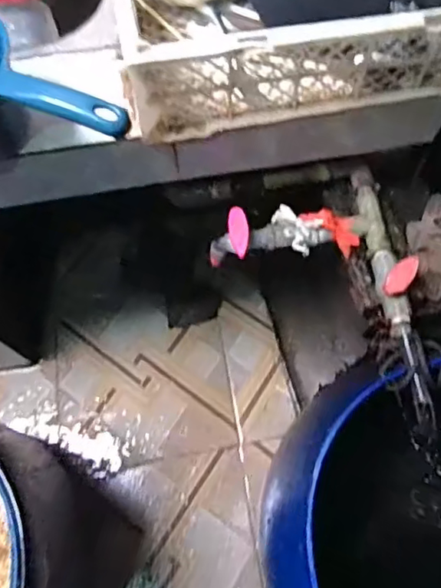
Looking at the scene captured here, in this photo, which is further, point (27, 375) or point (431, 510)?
point (27, 375)

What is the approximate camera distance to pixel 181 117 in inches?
22.85

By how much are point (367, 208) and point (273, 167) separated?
5.24 inches

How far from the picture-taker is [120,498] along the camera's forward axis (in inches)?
52.80

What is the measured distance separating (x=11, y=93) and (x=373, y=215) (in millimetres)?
456

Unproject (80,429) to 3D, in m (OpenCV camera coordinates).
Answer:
(-0.318, 0.296, 1.396)

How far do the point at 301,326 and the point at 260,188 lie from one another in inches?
27.89

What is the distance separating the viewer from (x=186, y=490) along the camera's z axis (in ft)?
4.447

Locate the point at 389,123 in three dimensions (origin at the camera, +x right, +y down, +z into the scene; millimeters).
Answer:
(212, -215, 683)

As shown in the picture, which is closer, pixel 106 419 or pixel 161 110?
pixel 161 110

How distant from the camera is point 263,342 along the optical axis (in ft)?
4.771

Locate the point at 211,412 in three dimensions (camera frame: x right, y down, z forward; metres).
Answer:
(-0.020, 0.265, 1.412)

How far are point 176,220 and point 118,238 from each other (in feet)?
0.502

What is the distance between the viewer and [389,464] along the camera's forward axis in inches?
28.43

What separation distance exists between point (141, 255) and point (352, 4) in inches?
38.50

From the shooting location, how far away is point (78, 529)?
1241 mm

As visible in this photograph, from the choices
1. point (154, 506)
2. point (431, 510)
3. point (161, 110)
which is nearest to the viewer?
point (161, 110)

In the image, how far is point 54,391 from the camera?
142.5 centimetres

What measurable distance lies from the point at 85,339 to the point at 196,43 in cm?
107.4

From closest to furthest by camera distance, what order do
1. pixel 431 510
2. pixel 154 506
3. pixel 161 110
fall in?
pixel 161 110 → pixel 431 510 → pixel 154 506

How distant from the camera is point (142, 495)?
1353mm

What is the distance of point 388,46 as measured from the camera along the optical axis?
534 millimetres

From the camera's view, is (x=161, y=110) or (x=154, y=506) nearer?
(x=161, y=110)
